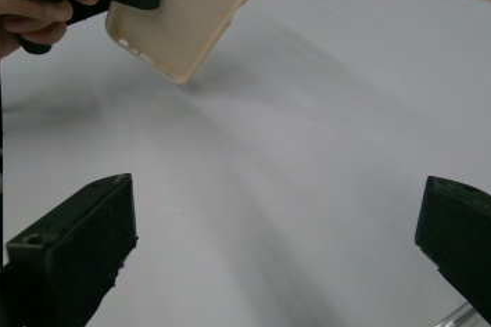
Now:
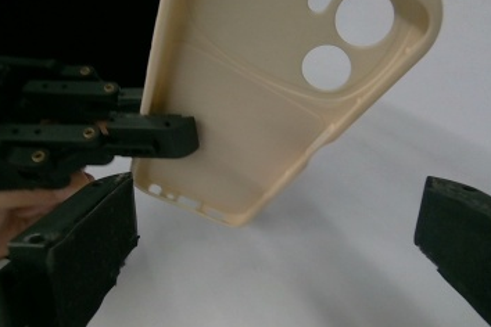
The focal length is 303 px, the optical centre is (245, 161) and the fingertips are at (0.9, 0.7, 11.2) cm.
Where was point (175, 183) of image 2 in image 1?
[138, 41]
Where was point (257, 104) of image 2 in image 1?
out of view
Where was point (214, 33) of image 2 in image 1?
out of view
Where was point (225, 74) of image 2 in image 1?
out of view
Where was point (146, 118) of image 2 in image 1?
out of view
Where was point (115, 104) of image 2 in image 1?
out of view
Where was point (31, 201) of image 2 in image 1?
[25, 11]
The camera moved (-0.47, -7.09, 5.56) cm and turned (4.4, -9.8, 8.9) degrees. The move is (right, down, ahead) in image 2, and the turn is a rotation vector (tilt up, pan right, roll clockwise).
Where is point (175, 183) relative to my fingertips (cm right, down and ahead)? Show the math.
Match in image 1: (138, 41)
Lens distortion: small
With the camera's turn undone = (138, 41) rotated by (-4.4, 9.8, -8.9) degrees = (181, 85)
Shift in y = 85 - 183 = -98 px
Pixels from centre = 85 - 161 = -76 px
Depth = (focal length * move down - pixels from centre * move ahead) / shift = (303 * (-7.09) - (-76) * 5.56) / (-98) = (-2148.27 - (-422.56)) / (-98) = -1725.71 / (-98) = 17.6 cm
Right of the camera = (x - centre x) * depth / focal length = (175 - 245) * 17.6 / 303 = -4.1 cm
Down from the camera = (y - centre y) * depth / focal length = (183 - 161) * 17.6 / 303 = 1.3 cm
From the fingertips = (right, down, depth) - fingertips = (-4.1, 1.3, 17.6) - (0.9, 0.7, 11.2) = (-5.0, 0.6, 6.4) cm
Between the fingers? no
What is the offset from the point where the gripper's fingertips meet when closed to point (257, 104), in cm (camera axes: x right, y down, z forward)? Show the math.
Match in image 1: out of view, so can't triangulate
Depth by eye: about 13.1 cm
Right of the camera = (x - centre x) * depth / focal length = (257 - 245) * 13.1 / 303 = 0.5 cm
Down from the camera = (y - centre y) * depth / focal length = (104 - 161) * 13.1 / 303 = -2.5 cm
From the fingertips = (right, down, depth) - fingertips = (0.5, -2.5, 13.1) - (0.9, 0.7, 11.2) = (-0.4, -3.2, 1.9) cm
Between the fingers? no
